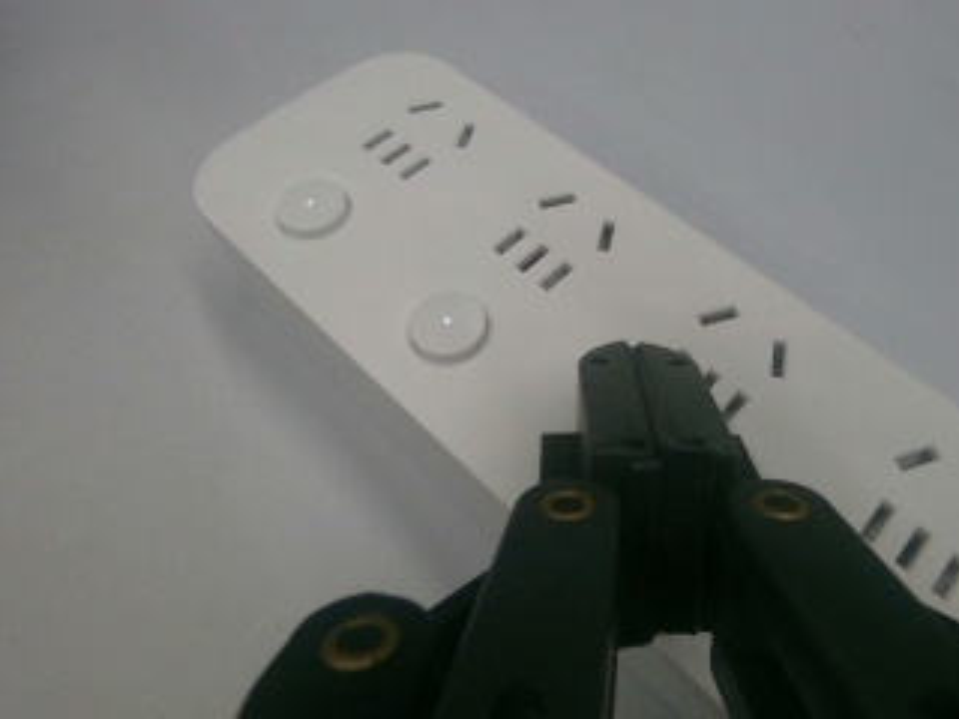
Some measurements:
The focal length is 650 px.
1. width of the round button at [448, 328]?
0.014 m.
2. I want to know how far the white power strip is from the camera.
0.130 m.
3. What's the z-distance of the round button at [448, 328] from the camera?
0.120 m.
